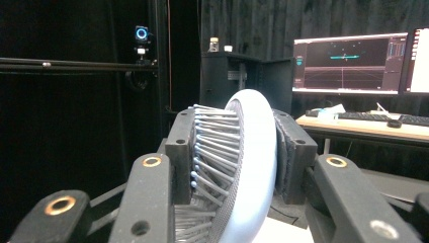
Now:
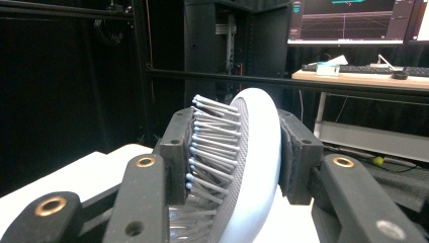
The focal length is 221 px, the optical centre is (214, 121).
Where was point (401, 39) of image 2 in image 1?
[396, 90]
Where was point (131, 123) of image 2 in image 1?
hidden
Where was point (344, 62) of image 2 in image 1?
[342, 110]
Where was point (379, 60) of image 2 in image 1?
[378, 107]
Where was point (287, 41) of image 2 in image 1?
[292, 88]
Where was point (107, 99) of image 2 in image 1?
[129, 137]
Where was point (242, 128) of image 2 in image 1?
moved
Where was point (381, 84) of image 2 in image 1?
[377, 132]
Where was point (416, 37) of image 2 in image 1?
[409, 89]
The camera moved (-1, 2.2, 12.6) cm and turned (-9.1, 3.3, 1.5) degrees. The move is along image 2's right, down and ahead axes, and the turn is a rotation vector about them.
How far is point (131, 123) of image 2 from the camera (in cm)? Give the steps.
Match in image 1: hidden, so can't triangulate
Estimated depth ~ 149.2 cm
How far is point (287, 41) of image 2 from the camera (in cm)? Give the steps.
Match in image 1: (292, 88)
Lens distortion: small
Corrected for the turn = (292, 88) rotated by (9.1, -3.3, -1.5) degrees = (279, 50)
Disparity in y = 50 - 41 = 9 px, too small to triangulate
Estimated depth ~ 135.6 cm
